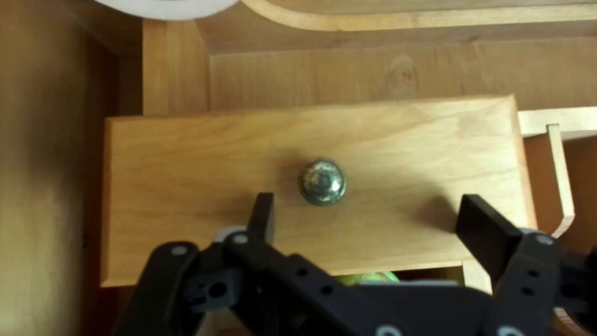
width of the round dark metal knob near (322, 182) in scene - 1 inch
